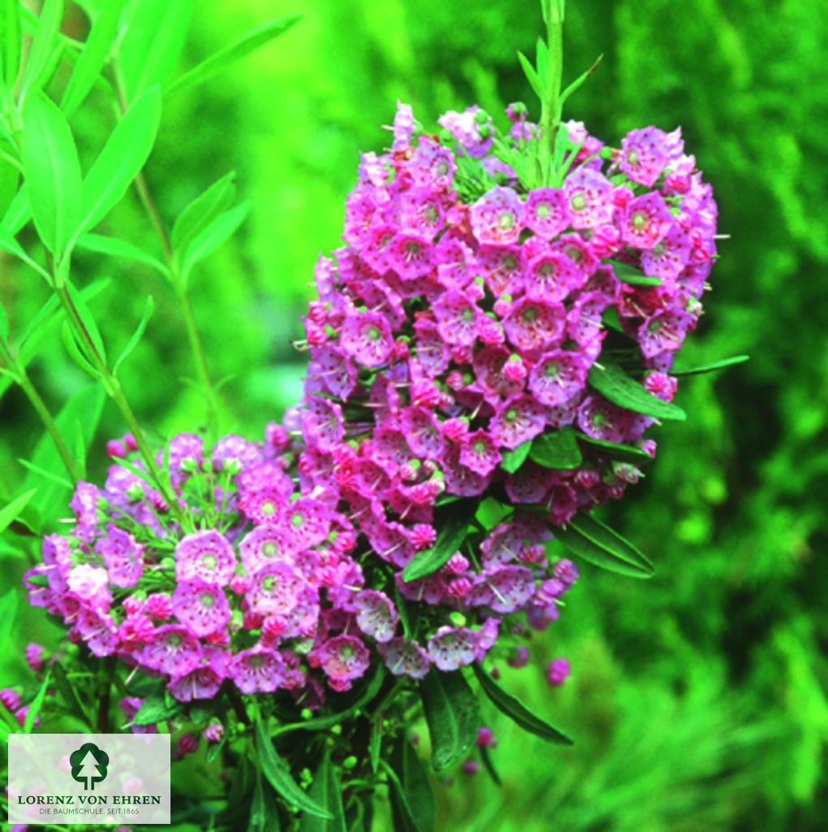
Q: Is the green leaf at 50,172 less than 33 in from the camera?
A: Yes
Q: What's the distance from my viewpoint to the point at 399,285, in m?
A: ~0.370 m
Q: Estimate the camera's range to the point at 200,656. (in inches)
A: ~14.2 in
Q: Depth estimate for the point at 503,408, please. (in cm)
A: ~36.2 cm
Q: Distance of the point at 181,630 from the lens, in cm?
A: ~35.9 cm
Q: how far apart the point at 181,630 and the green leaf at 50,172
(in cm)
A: ~10.3 cm
